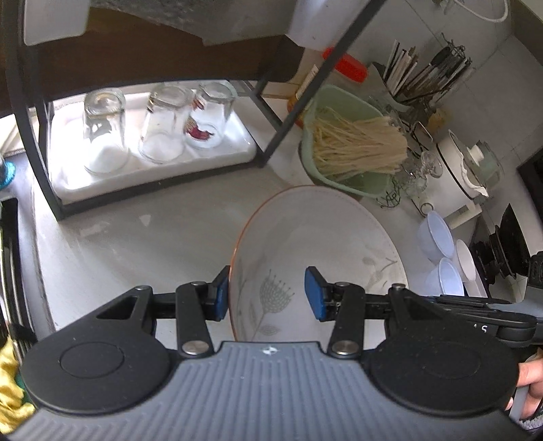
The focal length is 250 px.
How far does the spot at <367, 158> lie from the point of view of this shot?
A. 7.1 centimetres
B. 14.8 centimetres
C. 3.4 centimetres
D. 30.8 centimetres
D
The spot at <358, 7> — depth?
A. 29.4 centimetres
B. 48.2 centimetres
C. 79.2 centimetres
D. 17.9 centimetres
D
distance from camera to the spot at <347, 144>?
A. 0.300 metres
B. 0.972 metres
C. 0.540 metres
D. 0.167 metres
A
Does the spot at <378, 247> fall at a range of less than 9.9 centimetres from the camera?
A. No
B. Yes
A
